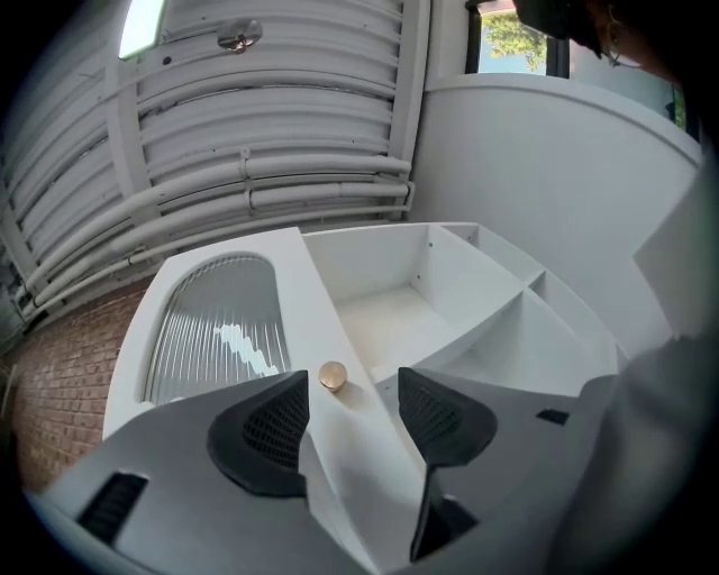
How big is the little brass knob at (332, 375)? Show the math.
Physical size ≈ 2.1 cm
Opposite edges: (324, 388), (341, 363)
Size in pixels = √((341 - 324)² + (388 - 363)²) = 30 px
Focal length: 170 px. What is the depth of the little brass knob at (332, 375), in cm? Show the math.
Distance = focal length × physical size / size in pixels = 170 × 2.1 / 30 = 11.9 cm
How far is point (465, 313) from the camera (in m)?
0.44
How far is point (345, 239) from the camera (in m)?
0.41
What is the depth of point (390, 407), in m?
0.31
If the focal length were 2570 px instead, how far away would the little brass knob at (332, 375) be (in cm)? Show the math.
Distance = focal length × physical size / size in pixels = 2570 × 2.1 / 30 = 179.9 cm
